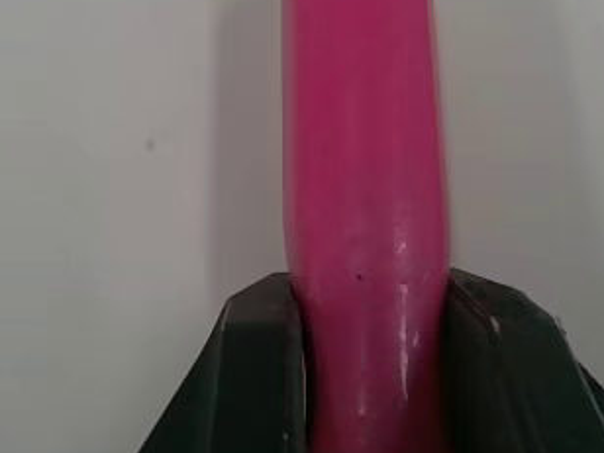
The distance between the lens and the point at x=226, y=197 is 11.9 centimeters.
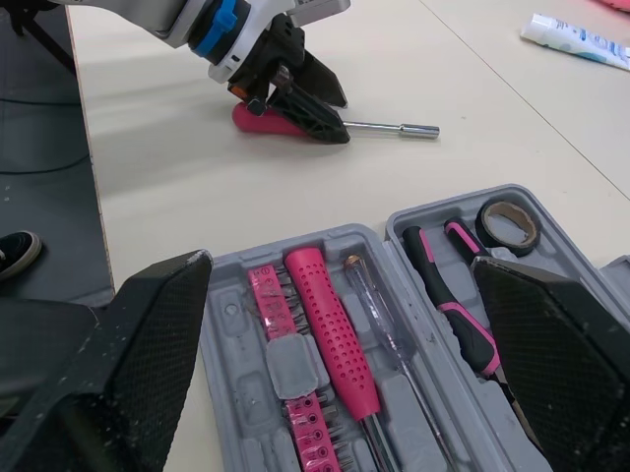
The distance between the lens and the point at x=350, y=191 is 28.8 centimeters.
